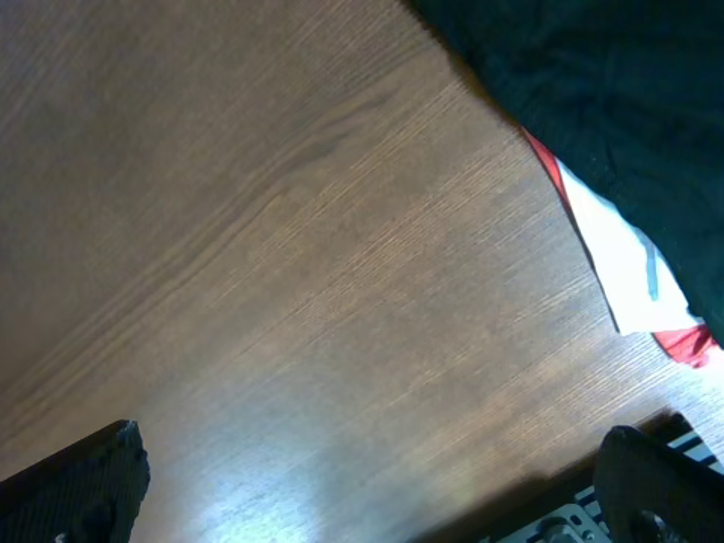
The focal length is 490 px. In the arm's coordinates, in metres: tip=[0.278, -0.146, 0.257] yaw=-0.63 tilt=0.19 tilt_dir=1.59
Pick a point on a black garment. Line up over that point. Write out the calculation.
Black garment: pixel (649, 122)
Where the gripper would land: (416, 216)
Error right in the image ≈ 0.140 m
Error up in the image ≈ 0.065 m
Image right, in the arm's axes = (cos(yaw), sin(yaw)) = (cos(-0.63), sin(-0.63)) = (0.808, -0.589)
Image up, in the arm's axes = (-sin(yaw), cos(yaw)) = (0.589, 0.808)
Move = error right × image right + error up × image up = 0.140 × (0.808, -0.589) + 0.065 × (0.589, 0.808) = (0.151, -0.030) m
Target = tip + move = (0.278, -0.146) + (0.151, -0.030) = (0.429, -0.176) m
Length of the move = √(0.151² + (-0.030)²) = 0.154 m
Already lined up (within 0.02 m)? 0.154 ≥ 0.02, so no
